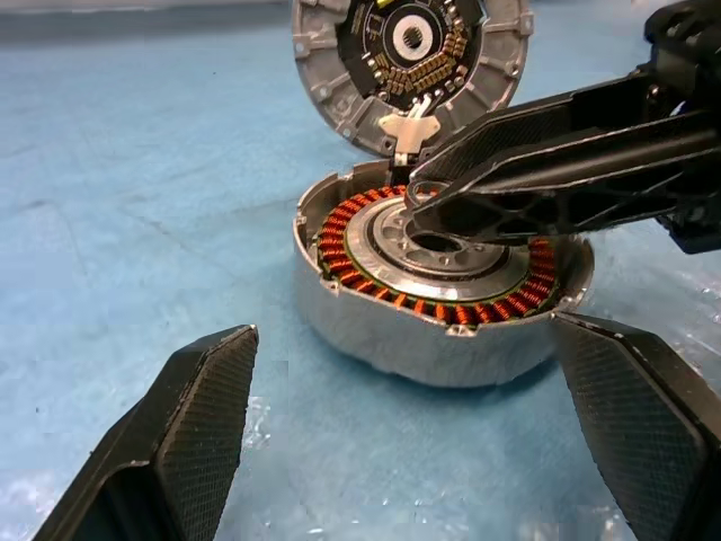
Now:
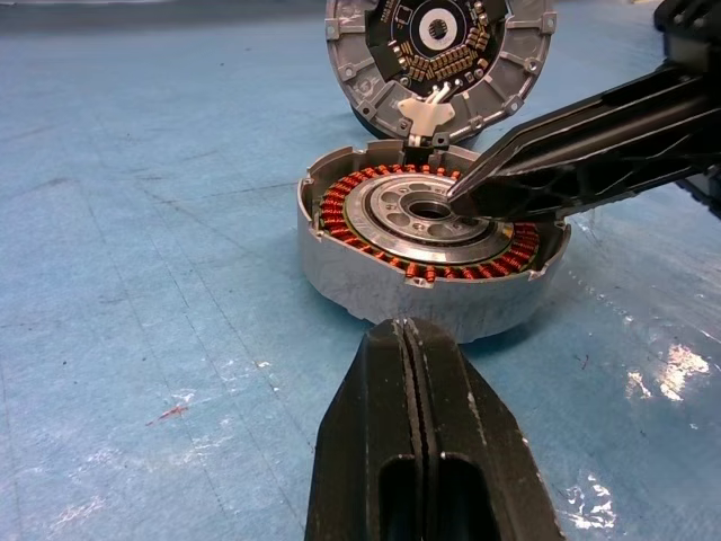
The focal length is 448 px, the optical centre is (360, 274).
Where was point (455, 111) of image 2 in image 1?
[440, 123]
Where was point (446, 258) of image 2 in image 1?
[470, 292]
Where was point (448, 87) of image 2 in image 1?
[430, 98]
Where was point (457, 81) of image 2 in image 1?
[438, 91]
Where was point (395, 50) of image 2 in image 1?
[370, 63]
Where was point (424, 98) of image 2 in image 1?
[405, 113]
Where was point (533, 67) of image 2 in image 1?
[514, 71]
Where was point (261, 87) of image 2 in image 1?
[207, 106]
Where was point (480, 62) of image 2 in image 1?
[459, 69]
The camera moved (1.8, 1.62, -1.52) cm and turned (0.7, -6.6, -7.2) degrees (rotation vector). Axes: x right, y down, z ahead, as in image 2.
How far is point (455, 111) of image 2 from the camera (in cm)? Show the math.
Match in image 1: (440, 123)
Lens distortion: small
With the camera's turn undone = (440, 123) rotated by (-0.7, 6.6, 7.2) degrees = (513, 139)
Shift in x = 513 - 455 = 58 px
Pixels from centre = 513 - 360 = 153 px
Depth = (focal length × move right - pixels from centre × move ahead) / shift = (448 × 1.8 - 153 × (-1.52)) / 58 = (806.4 - (-232.56)) / 58 = 1038.96 / 58 = 17.9 cm
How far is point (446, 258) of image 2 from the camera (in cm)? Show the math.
Match in image 1: (470, 292)
Lens distortion: small
With the camera's turn undone = (470, 292) rotated by (-0.7, 6.6, 7.2) degrees = (523, 316)
Shift in x = 523 - 446 = 77 px
Pixels from centre = 523 - 360 = 163 px
Depth = (focal length × move right - pixels from centre × move ahead) / shift = (448 × 1.8 - 163 × (-1.52)) / 77 = (806.4 - (-247.76)) / 77 = 1054.16 / 77 = 13.7 cm
